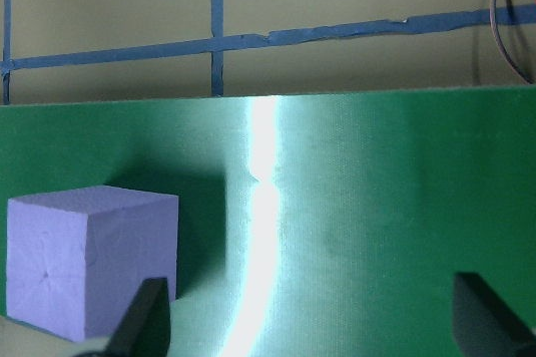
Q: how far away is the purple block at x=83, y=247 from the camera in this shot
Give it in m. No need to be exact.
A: Close to 0.20 m.
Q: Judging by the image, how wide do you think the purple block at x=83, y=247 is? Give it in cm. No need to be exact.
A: Close to 8 cm.
